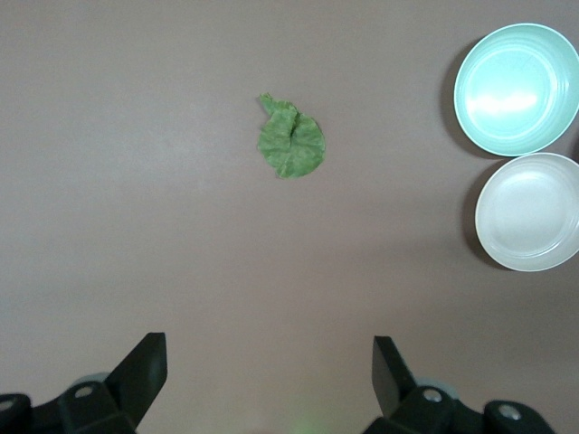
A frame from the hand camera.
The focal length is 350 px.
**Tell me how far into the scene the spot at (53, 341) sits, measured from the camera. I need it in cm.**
65.4 centimeters

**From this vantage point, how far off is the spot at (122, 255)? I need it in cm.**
62.4 centimeters

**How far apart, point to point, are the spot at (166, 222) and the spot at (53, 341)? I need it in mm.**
322 millimeters

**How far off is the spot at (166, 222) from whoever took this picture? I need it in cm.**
61.3 centimeters

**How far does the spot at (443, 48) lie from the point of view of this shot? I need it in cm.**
55.7 centimeters

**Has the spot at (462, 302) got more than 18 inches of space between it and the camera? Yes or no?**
Yes

